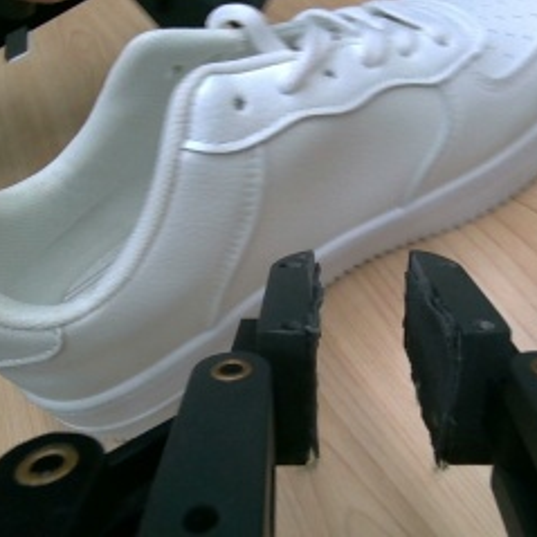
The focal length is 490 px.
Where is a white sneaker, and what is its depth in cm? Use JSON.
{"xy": [329, 133], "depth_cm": 14.3}
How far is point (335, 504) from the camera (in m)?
0.160
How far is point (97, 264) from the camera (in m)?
0.198
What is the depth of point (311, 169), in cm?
14.6
